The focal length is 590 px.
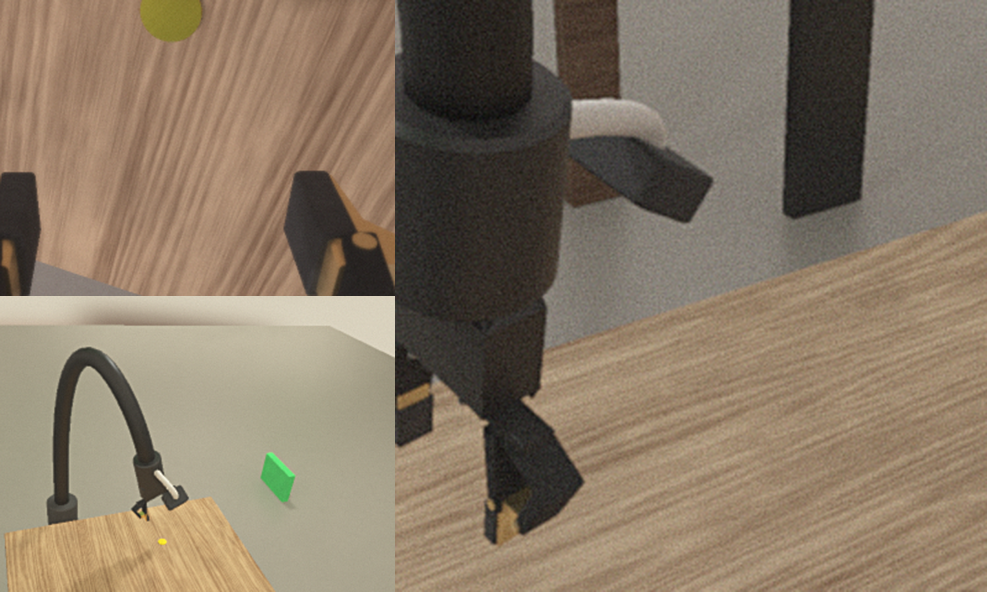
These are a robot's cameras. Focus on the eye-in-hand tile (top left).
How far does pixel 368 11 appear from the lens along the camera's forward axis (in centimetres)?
22.0

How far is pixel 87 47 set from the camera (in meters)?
0.24

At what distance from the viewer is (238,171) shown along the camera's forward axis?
0.26m

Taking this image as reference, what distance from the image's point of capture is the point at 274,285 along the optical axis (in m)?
0.29

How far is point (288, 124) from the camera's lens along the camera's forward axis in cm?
24.7

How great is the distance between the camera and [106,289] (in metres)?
1.38
